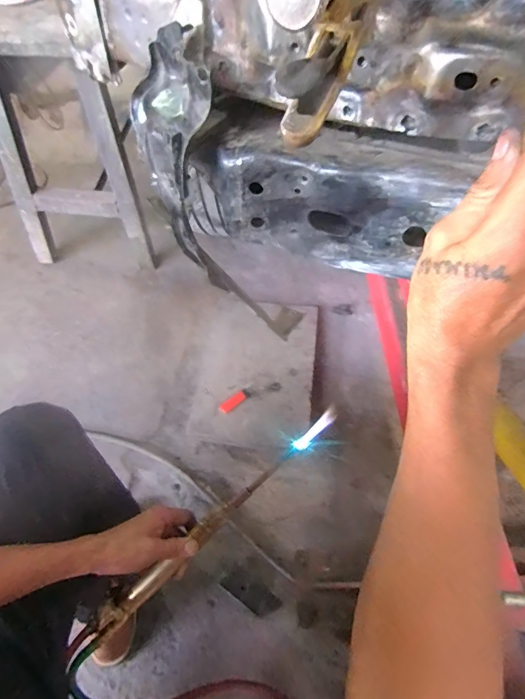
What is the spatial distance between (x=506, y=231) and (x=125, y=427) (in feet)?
3.054

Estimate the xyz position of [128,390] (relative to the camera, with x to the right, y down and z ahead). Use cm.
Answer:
(-33.3, 10.2, 101.7)

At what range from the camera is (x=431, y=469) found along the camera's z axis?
24.2 centimetres

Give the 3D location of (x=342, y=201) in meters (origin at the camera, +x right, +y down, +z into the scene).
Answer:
(0.074, -0.138, 0.380)

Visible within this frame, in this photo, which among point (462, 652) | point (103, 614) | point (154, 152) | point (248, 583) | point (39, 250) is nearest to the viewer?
point (462, 652)

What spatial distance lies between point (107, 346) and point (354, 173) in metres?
0.904

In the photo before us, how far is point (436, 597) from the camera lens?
9.08 inches

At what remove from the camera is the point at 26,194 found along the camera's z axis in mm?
1080

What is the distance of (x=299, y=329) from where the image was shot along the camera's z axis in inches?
42.50

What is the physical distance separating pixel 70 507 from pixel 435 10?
0.620 meters

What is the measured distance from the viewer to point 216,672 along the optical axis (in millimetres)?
714

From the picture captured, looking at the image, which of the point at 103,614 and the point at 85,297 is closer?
the point at 103,614

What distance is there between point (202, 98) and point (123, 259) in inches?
40.24

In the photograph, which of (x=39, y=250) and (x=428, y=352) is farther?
(x=39, y=250)

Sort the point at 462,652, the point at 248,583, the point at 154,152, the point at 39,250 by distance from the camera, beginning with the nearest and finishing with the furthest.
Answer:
the point at 462,652 → the point at 154,152 → the point at 248,583 → the point at 39,250

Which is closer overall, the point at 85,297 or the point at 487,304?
the point at 487,304

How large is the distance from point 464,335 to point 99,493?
0.498 meters

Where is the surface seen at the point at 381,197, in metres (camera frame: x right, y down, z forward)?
(0.106, -0.135, 0.364)

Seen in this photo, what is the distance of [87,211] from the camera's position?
43.22 inches

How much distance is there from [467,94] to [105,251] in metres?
1.209

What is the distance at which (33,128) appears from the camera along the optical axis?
1.682m

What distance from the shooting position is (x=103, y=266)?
1280mm

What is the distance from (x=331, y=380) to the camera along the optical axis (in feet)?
3.500
